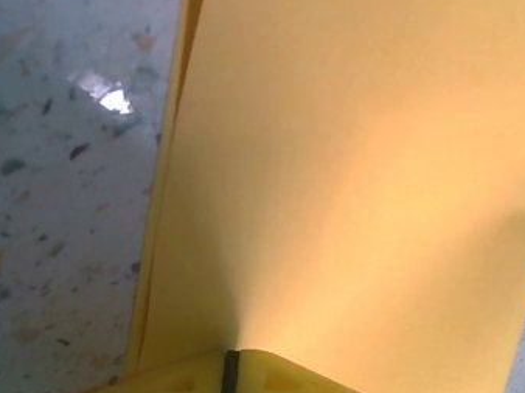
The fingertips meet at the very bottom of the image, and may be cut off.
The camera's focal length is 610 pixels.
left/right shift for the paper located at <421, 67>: Right 26 millimeters
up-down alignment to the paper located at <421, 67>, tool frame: Up 47 millimeters
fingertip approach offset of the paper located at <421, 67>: 11 millimeters
